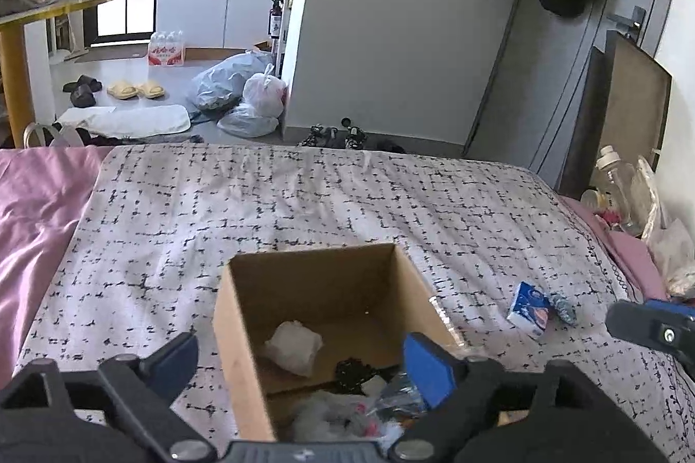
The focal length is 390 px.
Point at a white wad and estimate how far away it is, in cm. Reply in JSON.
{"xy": [294, 347], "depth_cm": 30.9}
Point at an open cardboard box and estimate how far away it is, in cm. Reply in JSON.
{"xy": [236, 315], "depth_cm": 25.2}
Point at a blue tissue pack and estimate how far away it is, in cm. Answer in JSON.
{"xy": [531, 315], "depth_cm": 40.0}
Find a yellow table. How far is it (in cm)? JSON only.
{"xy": [10, 22], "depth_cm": 43.8}
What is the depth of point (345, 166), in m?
0.628
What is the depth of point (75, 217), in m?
0.467
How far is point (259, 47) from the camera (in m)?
1.815
